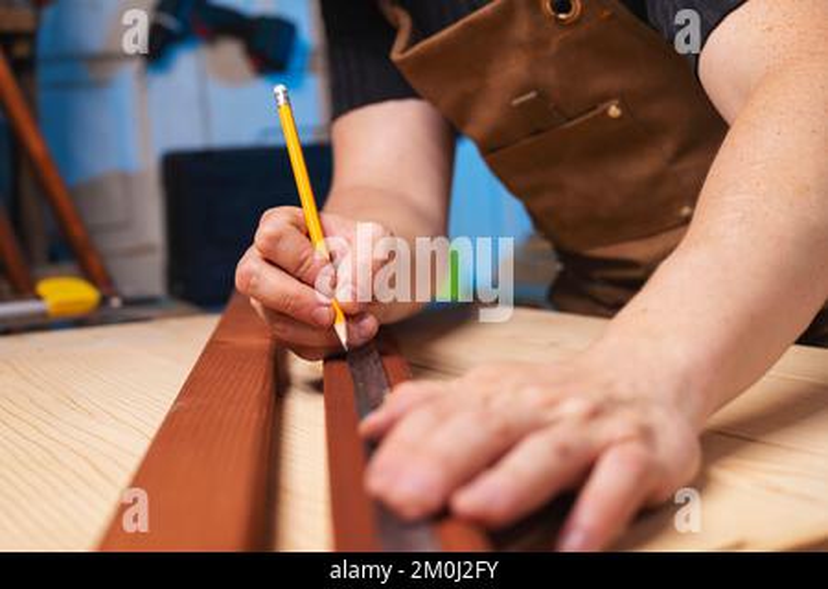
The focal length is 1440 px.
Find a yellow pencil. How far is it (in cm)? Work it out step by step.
Location: (306, 196)
Endpoints: (278, 85), (346, 348)
Span in the image = √((346 - 278)² + (348 - 85)²) = 272 px
Real span ≈ 17.0 cm
Depth = focal length × real span / span in the image = 1440 × 17.0 / 272 = 90.0 cm
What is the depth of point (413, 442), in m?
0.61
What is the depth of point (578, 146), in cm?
113.9
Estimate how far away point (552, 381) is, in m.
0.64
